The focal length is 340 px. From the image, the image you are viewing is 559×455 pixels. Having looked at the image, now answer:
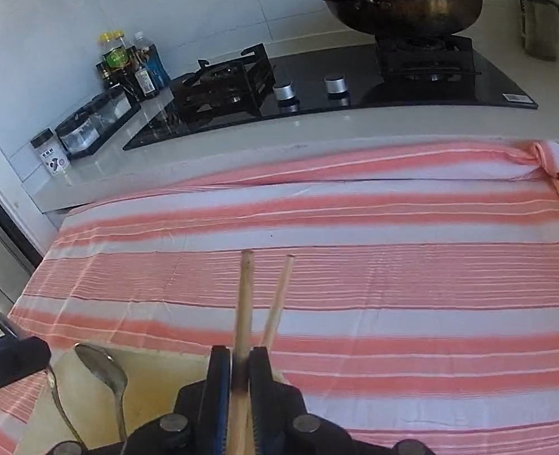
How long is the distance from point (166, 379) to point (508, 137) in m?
0.455

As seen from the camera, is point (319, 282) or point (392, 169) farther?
point (392, 169)

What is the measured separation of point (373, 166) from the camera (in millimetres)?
411

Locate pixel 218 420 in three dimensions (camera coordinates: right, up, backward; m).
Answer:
(-0.014, -0.049, -0.076)

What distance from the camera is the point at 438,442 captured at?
193 millimetres

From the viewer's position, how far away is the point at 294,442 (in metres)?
0.071

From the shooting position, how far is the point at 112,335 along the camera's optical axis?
1.118 feet

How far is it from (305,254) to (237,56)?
764mm

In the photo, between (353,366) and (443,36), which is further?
(443,36)

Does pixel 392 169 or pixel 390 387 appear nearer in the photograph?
pixel 390 387

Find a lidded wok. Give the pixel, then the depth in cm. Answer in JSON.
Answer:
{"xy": [402, 7], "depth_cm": 43.6}

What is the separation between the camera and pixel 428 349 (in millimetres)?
251

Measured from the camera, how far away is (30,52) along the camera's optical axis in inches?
23.88

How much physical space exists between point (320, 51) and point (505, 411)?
86.3cm

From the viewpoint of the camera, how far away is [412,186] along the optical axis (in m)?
0.402

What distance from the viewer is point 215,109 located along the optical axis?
2.098ft

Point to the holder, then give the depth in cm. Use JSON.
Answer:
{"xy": [152, 381], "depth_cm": 16.6}

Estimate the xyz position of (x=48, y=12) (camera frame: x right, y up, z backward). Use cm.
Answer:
(-59.4, 62.0, -63.8)

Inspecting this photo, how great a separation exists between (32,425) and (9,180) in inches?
26.02
